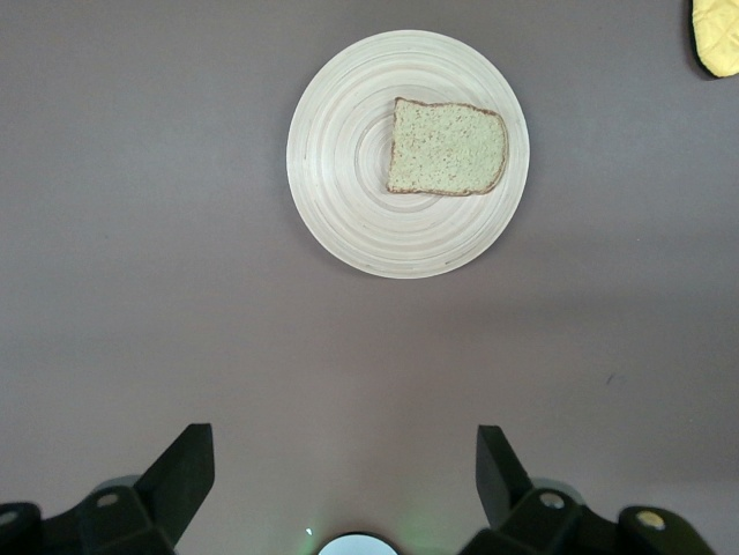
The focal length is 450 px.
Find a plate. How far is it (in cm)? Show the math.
Pixel: (386, 234)
Edges: (408, 30), (408, 278)
Span in the image = 278 - 30 = 248 px
Physical span ≈ 30.5 cm
Depth = focal length × physical span / span in the image = 450 × 30.5 / 248 = 55.3 cm
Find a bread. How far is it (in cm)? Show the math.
Pixel: (450, 147)
Edges: (393, 144), (507, 155)
Span in the image = √((507 - 393)² + (155 - 144)²) = 115 px
Physical span ≈ 14.2 cm
Depth = focal length × physical span / span in the image = 450 × 14.2 / 115 = 55.6 cm
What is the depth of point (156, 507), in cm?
11.5
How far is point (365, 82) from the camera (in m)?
0.562
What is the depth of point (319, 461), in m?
0.691
